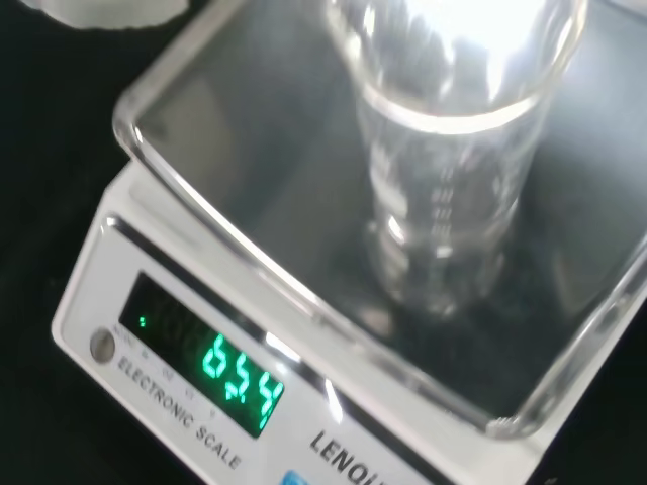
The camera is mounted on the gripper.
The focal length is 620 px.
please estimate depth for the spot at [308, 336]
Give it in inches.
About 8.6 inches.

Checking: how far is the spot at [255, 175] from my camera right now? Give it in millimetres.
About 222 millimetres.

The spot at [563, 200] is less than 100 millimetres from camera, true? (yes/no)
No.

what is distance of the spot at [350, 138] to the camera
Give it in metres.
About 0.222 metres.

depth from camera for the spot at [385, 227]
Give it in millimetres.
About 209 millimetres.

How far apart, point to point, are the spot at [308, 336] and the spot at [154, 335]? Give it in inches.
About 2.7 inches.

